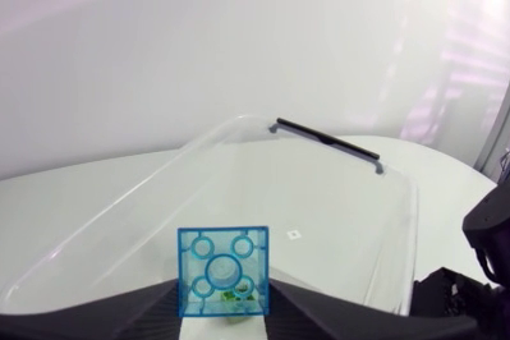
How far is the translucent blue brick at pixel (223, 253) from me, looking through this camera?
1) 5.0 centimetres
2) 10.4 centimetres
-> 2
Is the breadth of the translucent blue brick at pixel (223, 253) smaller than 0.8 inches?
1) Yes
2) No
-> 2
